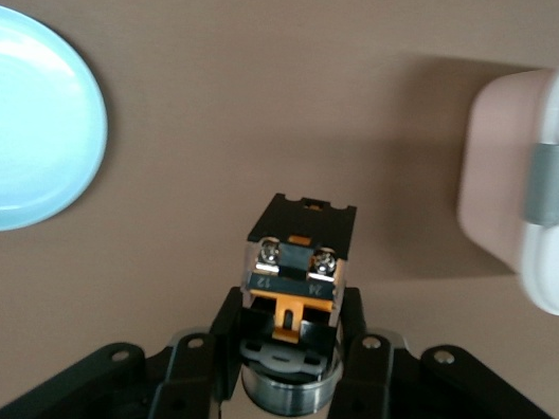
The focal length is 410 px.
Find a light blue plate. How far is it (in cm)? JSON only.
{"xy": [41, 112], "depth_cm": 34.7}
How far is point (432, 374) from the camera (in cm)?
10.4
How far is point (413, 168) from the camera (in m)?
0.458
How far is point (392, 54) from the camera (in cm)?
42.8
